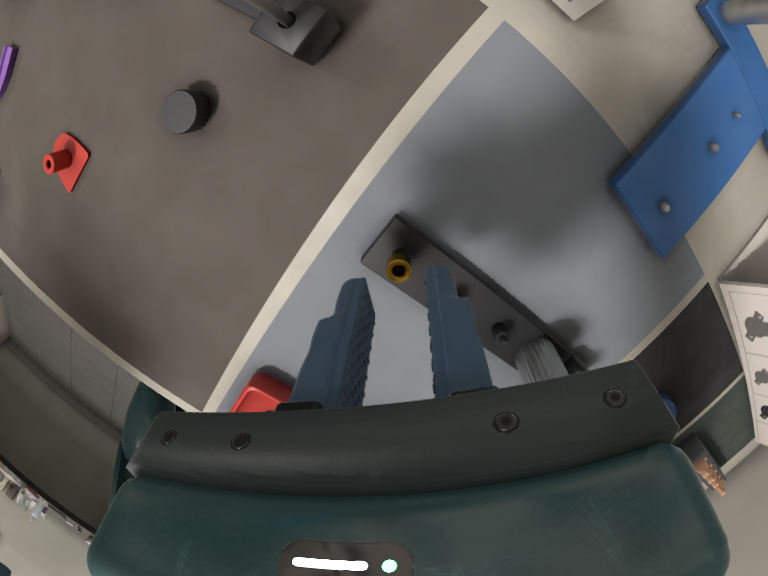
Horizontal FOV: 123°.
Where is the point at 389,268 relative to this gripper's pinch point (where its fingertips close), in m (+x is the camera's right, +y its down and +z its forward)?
(-0.004, -0.011, 0.015)

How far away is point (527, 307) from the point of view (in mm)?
207

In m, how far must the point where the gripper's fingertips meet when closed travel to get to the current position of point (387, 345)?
0.08

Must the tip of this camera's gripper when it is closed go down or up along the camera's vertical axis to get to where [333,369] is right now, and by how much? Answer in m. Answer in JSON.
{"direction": "down", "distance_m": 0.022}

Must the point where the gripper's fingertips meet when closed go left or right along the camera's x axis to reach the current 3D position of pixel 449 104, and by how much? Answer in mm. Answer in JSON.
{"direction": "right", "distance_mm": 25}

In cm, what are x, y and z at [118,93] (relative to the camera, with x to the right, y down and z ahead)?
(-15.9, -11.6, 15.0)

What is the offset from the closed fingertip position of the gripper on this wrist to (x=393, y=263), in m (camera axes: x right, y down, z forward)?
(-0.002, -0.013, 0.014)

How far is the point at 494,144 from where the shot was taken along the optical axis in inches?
6.42

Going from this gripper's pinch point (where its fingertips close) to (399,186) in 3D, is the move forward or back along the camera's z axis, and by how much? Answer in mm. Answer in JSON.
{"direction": "forward", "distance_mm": 24}

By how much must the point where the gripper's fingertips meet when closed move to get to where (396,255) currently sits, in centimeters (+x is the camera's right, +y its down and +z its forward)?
(-0.1, -1.7, 1.8)

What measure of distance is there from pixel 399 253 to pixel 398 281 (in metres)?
0.01

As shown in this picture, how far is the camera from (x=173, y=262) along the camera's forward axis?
203 mm

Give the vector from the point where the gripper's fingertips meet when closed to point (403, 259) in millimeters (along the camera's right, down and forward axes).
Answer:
(3, -15, 15)

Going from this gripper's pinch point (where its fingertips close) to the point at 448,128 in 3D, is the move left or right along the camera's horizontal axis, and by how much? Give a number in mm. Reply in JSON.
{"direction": "right", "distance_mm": 25}

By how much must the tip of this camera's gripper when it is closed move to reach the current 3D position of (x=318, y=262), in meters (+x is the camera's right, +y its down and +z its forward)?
(-0.043, -0.016, 0.046)

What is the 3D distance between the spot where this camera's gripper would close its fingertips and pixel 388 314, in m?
0.06

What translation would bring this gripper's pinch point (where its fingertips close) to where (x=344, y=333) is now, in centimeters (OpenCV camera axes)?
(-1.9, 1.3, -3.8)

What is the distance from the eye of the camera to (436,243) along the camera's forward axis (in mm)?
188
